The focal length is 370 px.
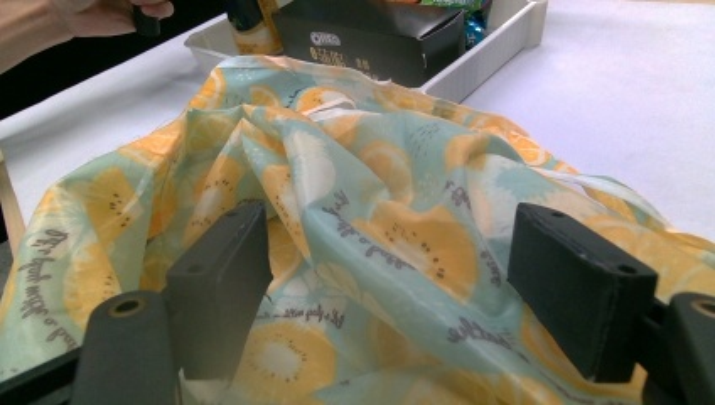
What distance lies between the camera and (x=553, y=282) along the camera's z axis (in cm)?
8.0

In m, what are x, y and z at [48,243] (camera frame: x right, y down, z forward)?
(-0.081, 0.011, 0.096)

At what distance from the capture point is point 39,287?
9.0cm

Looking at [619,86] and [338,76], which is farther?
[619,86]

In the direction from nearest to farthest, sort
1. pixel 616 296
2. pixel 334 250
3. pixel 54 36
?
pixel 616 296 → pixel 334 250 → pixel 54 36

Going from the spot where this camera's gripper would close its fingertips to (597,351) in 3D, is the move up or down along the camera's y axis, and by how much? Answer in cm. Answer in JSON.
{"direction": "down", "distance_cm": 2.0}

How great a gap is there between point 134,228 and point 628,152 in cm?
25.3

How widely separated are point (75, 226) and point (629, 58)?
354mm

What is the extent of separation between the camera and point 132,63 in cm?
50.2

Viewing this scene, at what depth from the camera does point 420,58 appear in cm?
25.0

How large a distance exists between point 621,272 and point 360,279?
0.05 m

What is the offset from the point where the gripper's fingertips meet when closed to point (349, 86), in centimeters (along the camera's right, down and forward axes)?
(-1.2, -7.0, 8.2)

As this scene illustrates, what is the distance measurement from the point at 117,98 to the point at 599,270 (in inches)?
19.73

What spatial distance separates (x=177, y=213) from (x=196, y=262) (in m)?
0.11

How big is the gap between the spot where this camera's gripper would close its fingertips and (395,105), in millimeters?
100

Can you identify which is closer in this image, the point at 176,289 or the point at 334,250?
the point at 176,289

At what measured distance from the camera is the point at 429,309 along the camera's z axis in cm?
8.2

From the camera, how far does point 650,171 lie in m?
0.20

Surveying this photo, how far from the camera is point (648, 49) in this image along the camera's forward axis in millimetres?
278

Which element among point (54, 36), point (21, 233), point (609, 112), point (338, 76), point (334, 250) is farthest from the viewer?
point (54, 36)

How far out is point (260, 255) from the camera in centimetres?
9.4

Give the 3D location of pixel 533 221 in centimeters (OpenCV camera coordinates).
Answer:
(4.2, 0.4, 8.7)

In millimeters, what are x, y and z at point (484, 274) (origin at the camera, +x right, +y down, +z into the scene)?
(36, 20, 103)

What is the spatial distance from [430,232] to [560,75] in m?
0.24

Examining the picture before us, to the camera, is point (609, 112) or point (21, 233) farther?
point (21, 233)

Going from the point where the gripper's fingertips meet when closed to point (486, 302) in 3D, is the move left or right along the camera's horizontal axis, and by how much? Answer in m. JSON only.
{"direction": "right", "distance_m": 0.026}

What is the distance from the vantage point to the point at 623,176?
0.20 m
